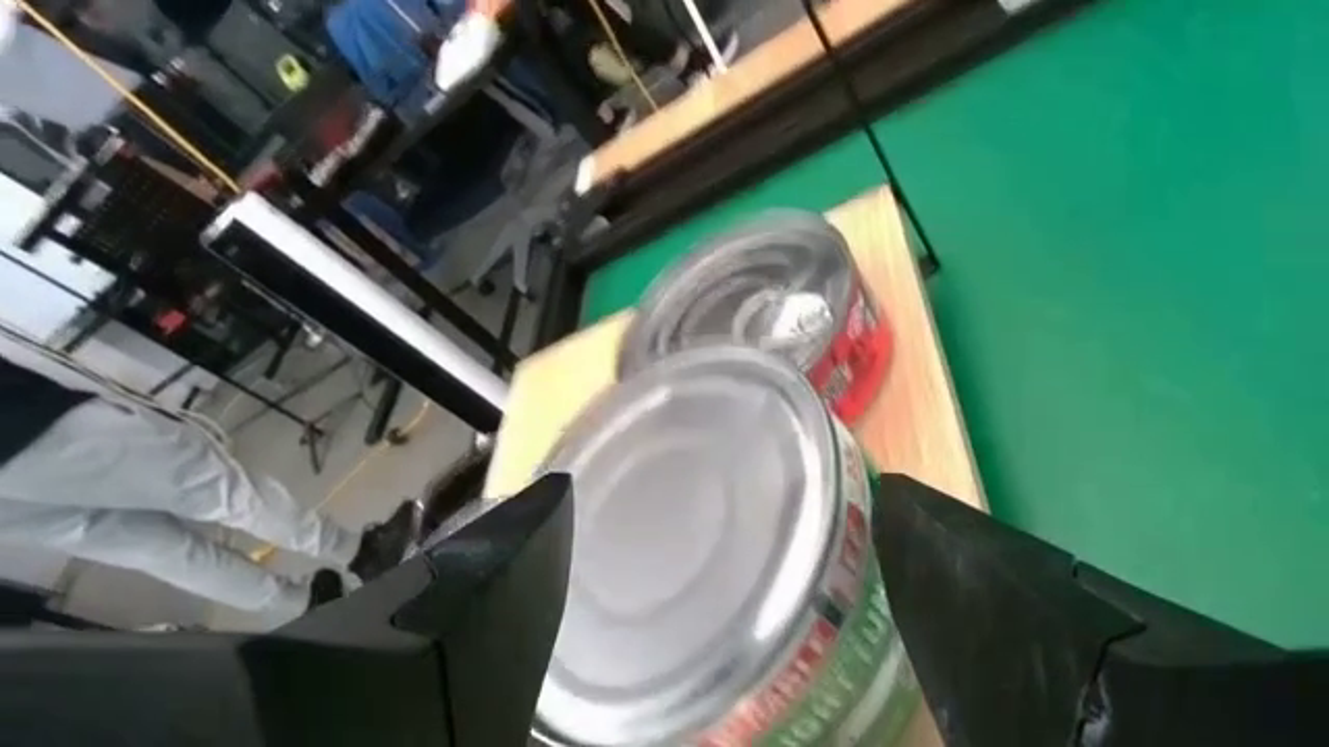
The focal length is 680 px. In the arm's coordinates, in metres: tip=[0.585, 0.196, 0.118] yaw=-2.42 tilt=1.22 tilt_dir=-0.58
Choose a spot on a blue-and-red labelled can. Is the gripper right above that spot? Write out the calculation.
Blue-and-red labelled can: at (763, 291)
Spot straight below the gripper: (780, 538)
Error right in the picture ≈ -0.008 m
Error up in the picture ≈ 0.104 m
Picture right, in the arm's axes = (cos(yaw), sin(yaw)) = (cos(-2.42), sin(-2.42)) = (-0.751, -0.661)
Picture up, in the arm's axes = (-sin(yaw), cos(yaw)) = (0.661, -0.751)
Move = error right · picture right + error up · picture up = -0.008 · (-0.751, -0.661) + 0.104 · (0.661, -0.751) = (0.075, -0.073) m
New position = tip + move = (0.585, 0.196) + (0.075, -0.073) = (0.660, 0.123) m
Length of the move = √(0.075² + (-0.073)²) = 0.105 m
Lined up (within 0.02 m)? 0.105 ≥ 0.02, so no
